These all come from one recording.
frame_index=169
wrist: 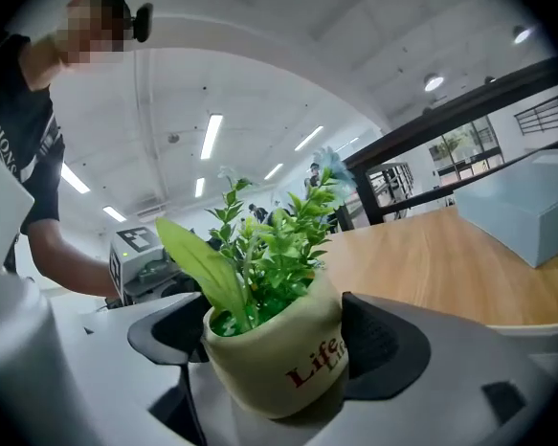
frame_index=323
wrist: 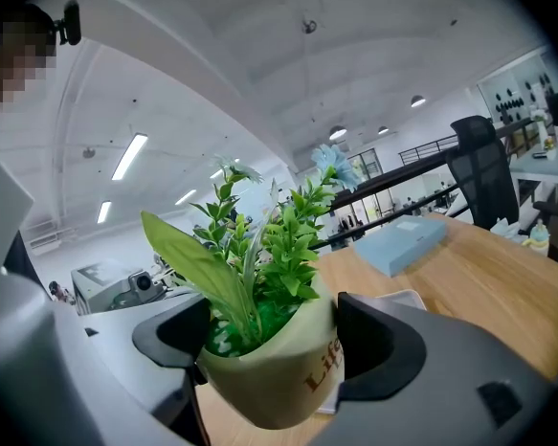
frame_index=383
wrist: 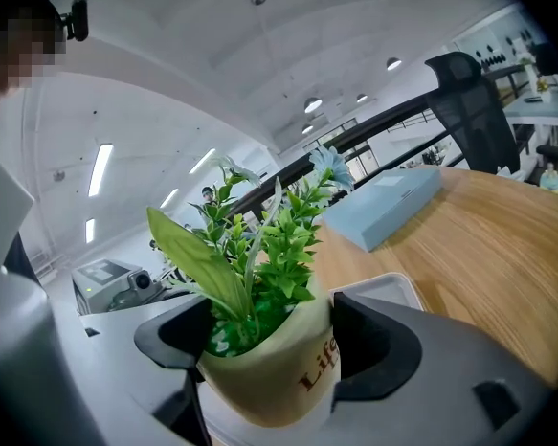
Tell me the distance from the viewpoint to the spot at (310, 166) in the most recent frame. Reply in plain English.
The camera is separated from the spot at (310, 166) in the most recent frame by 0.61 m.
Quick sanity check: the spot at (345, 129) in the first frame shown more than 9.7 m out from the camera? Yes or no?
no
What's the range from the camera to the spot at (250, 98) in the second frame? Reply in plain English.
The spot at (250, 98) in the second frame has a depth from the camera of 2.66 m.
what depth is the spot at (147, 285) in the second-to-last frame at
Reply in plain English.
The spot at (147, 285) in the second-to-last frame appears at a camera distance of 0.13 m.
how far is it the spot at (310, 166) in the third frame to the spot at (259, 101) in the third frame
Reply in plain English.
Between the spot at (310, 166) in the third frame and the spot at (259, 101) in the third frame, the distance is 4.63 m.
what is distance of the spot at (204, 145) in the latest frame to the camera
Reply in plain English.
In camera coordinates, the spot at (204, 145) in the latest frame has a depth of 4.41 m.
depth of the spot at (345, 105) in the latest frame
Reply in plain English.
From where the picture was taken, the spot at (345, 105) in the latest frame is about 4.91 m away.
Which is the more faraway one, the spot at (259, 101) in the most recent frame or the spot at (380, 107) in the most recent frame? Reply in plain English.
Comparing how far the spot at (259, 101) in the most recent frame and the spot at (380, 107) in the most recent frame are from the camera, the farther is the spot at (380, 107) in the most recent frame.
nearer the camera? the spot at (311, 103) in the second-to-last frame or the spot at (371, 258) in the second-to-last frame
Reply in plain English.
The spot at (311, 103) in the second-to-last frame and the spot at (371, 258) in the second-to-last frame differ in depth, and the closer of them is the spot at (371, 258) in the second-to-last frame.
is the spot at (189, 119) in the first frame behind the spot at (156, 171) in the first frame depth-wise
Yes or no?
no
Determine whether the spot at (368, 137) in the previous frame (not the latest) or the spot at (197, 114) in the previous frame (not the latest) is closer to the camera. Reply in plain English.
Between the spot at (368, 137) in the previous frame (not the latest) and the spot at (197, 114) in the previous frame (not the latest), the one that comes first in depth is the spot at (197, 114) in the previous frame (not the latest).
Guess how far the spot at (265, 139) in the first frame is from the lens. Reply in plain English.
In camera coordinates, the spot at (265, 139) in the first frame has a depth of 4.53 m.
